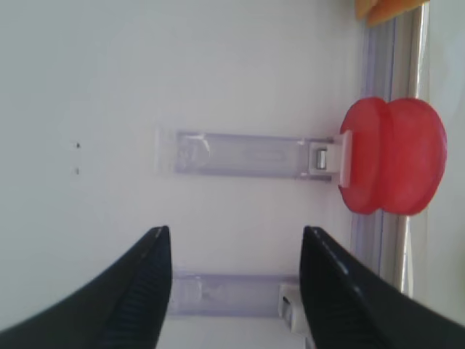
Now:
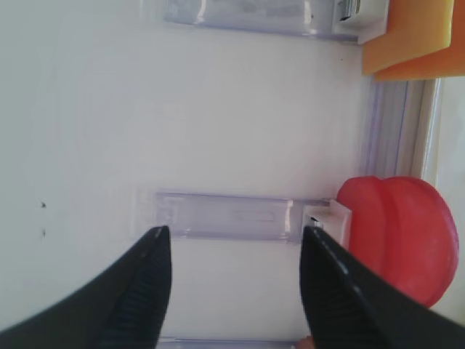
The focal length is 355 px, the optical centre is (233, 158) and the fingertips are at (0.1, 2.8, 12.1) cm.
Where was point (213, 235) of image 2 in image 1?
[229, 173]
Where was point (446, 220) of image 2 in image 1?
[440, 133]
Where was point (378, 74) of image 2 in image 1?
[370, 15]
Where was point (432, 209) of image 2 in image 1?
[428, 124]
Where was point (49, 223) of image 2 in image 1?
[82, 162]
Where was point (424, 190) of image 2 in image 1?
[422, 109]
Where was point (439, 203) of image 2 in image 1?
[434, 119]
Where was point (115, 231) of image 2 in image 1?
[141, 168]
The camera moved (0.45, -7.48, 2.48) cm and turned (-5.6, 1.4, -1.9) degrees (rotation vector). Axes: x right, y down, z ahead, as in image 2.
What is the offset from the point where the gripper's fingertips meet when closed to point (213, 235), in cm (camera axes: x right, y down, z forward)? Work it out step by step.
In image 1: (229, 173)
Lens distortion: small
Without the rotation = (229, 173) rotated by (5.6, -1.4, 1.9) degrees = (220, 138)
Parallax in y = 138 - 235 = -97 px
Pixels from centre = 138 - 158 = -20 px
Depth = (focal length * move down - pixels from centre * move ahead) / parallax = (355 * (-7.48) - (-20) * 2.48) / (-97) = (-2655.4 - (-49.6)) / (-97) = -2605.8 / (-97) = 26.9 cm
Right of the camera = (x - centre x) * depth / focal length = (213 - 233) * 26.9 / 355 = -1.5 cm
Down from the camera = (y - centre y) * depth / focal length = (235 - 158) * 26.9 / 355 = 5.8 cm
From the fingertips = (right, down, depth) - fingertips = (-1.5, 5.8, 26.9) - (0.1, 2.8, 12.1) = (-1.6, 3.0, 14.8) cm
Between the fingers? no
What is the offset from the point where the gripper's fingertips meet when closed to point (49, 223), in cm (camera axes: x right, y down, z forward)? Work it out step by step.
In image 1: (82, 162)
Lens distortion: small
Without the rotation = (82, 162) rotated by (5.6, -1.4, 1.9) degrees = (71, 122)
Parallax in y = 122 - 223 = -101 px
Pixels from centre = 122 - 158 = -36 px
Depth = (focal length * move down - pixels from centre * move ahead) / parallax = (355 * (-7.48) - (-36) * 2.48) / (-101) = (-2655.4 - (-89.28)) / (-101) = -2566.12 / (-101) = 25.4 cm
Right of the camera ~ -13.0 cm
Down from the camera ~ 4.6 cm
From the fingertips = (right, down, depth) - fingertips = (-13.0, 4.6, 25.4) - (0.1, 2.8, 12.1) = (-13.1, 1.8, 13.3) cm
Between the fingers? no
